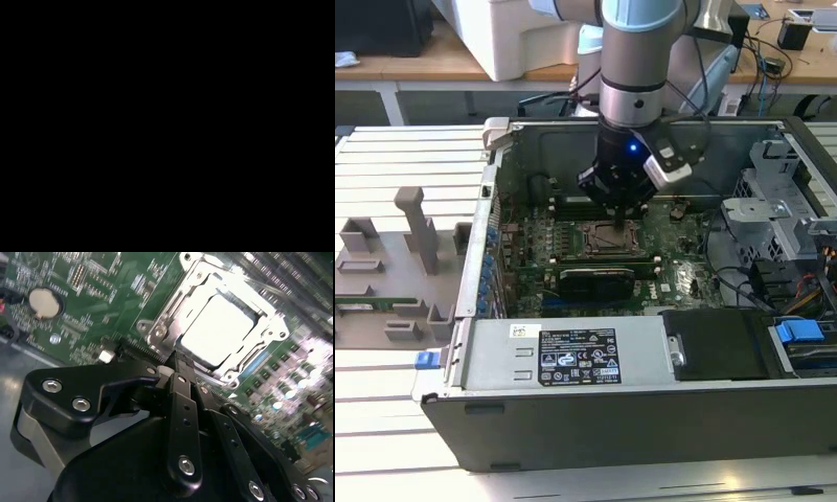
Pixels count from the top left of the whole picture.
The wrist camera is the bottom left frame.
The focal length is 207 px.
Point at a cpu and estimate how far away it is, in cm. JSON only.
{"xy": [218, 330], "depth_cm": 15.3}
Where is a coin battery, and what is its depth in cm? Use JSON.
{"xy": [44, 301], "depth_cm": 14.3}
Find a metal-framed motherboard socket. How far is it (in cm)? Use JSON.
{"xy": [156, 330], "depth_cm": 15.5}
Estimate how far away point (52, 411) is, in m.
0.07
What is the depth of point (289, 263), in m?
0.14
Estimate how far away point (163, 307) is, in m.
0.15
